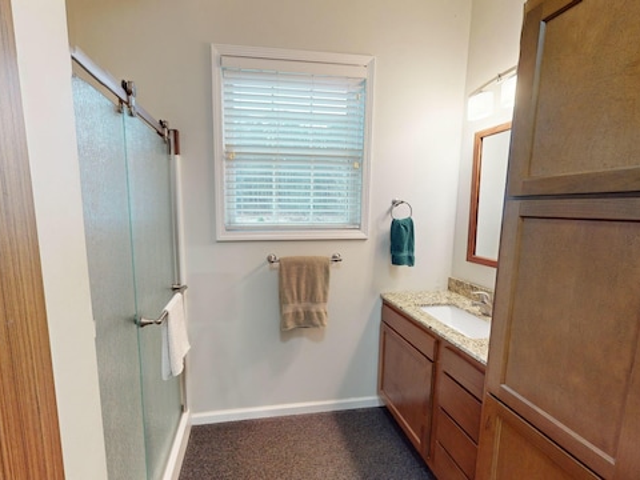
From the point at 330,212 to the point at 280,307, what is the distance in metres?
0.71

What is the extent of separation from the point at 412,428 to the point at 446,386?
502 millimetres

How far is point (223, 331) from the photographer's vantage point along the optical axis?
200 centimetres

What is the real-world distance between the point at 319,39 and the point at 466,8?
0.97 m

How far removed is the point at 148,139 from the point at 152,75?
58 centimetres

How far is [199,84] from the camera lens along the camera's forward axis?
5.77 feet

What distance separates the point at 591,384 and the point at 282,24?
2.10 metres

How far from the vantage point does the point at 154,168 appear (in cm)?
145

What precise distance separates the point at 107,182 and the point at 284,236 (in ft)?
3.78

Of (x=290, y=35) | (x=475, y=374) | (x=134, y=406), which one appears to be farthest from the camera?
(x=290, y=35)

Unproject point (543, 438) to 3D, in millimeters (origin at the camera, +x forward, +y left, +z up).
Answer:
(962, -616, -558)

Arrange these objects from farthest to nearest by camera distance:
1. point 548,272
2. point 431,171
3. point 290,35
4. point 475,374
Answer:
point 431,171 → point 290,35 → point 475,374 → point 548,272

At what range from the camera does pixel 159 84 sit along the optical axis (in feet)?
5.59

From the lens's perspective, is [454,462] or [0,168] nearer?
[0,168]

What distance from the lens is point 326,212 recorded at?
210 centimetres

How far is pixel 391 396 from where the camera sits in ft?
7.06

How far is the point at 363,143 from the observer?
2070mm

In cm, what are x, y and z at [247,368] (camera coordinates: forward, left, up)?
(208, 51, -88)

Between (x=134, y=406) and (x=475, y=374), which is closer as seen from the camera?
(x=134, y=406)

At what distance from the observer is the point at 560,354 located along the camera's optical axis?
3.03 feet

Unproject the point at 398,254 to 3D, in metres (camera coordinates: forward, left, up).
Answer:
(2.11, -0.49, -0.09)

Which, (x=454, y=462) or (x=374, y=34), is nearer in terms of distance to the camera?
(x=454, y=462)

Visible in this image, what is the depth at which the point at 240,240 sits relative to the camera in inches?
76.3
